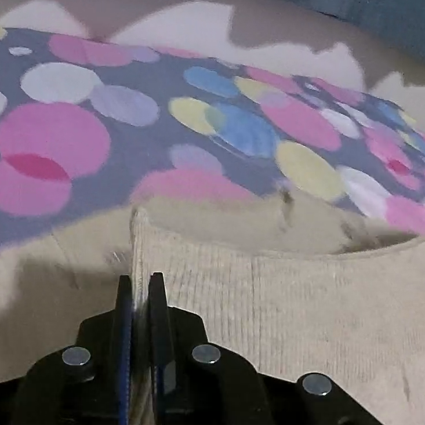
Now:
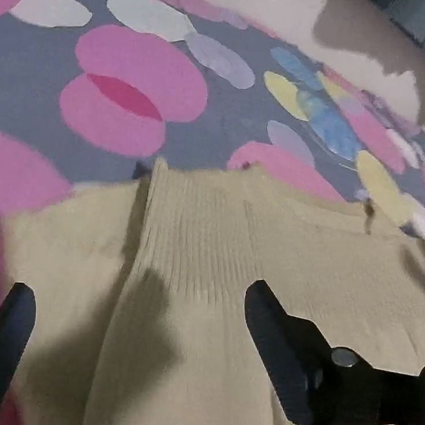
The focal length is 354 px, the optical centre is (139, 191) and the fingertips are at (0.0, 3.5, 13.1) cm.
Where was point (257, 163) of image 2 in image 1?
[156, 192]
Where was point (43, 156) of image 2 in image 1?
out of view
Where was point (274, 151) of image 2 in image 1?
[177, 174]
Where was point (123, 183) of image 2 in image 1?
[37, 239]
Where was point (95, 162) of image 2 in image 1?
[16, 229]
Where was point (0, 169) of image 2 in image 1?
out of view
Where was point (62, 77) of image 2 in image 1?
out of view
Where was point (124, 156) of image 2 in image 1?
[38, 218]
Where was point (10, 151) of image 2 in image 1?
out of view
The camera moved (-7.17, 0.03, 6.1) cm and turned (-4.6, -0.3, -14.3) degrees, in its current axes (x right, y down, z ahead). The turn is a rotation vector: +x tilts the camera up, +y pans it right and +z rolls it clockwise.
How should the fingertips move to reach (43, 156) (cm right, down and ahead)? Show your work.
Match in image 1: out of view, so can't triangulate
Depth: about 18.8 cm
Right of the camera: about -5.3 cm
Down from the camera: about -1.9 cm
Offset = (right, down, depth) - fingertips = (-5.3, -1.9, 18.8) - (0.0, 3.5, 13.1) = (-5.3, -5.4, 5.7) cm
Is that point where the fingertips would close? no
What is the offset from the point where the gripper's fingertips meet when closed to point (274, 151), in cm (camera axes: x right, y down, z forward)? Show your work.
Match in image 1: (177, 174)
Lens distortion: too large to triangulate
Depth: about 29.4 cm
Right of the camera: about 11.9 cm
Down from the camera: about -3.6 cm
Offset = (right, down, depth) - fingertips = (11.9, -3.6, 29.4) - (0.0, 3.5, 13.1) = (11.9, -7.1, 16.3) cm
Is that point where the fingertips would close? no
